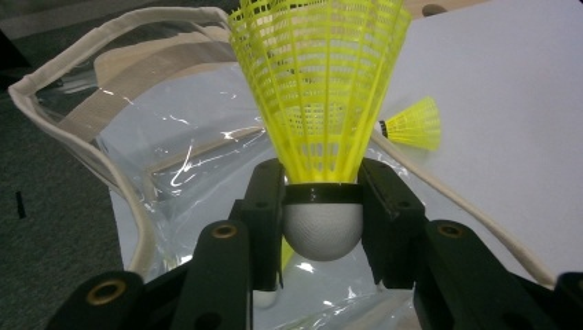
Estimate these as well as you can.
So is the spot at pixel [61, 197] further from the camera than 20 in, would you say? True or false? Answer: True
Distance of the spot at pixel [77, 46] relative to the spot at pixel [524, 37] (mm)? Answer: About 602 mm
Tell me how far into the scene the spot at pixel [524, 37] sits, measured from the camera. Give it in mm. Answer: About 475 mm
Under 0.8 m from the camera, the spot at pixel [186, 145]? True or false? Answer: True
